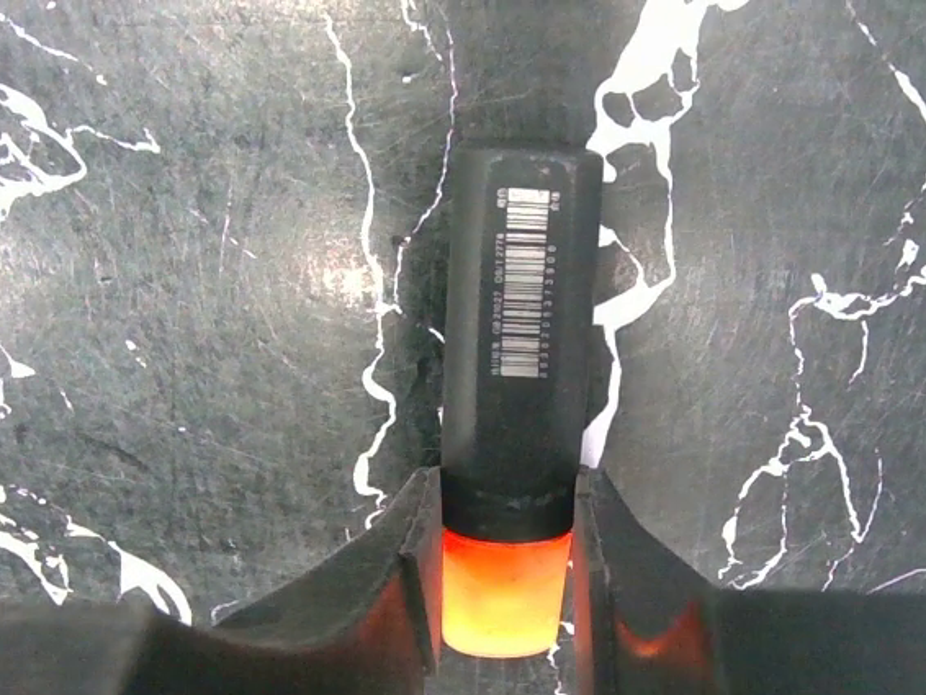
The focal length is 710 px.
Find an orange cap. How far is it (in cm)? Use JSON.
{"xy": [504, 576], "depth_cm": 14.0}
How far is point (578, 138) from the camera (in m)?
0.12
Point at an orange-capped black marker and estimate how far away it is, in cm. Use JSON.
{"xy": [527, 188], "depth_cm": 11.5}
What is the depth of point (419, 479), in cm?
13.3
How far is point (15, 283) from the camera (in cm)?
12.6
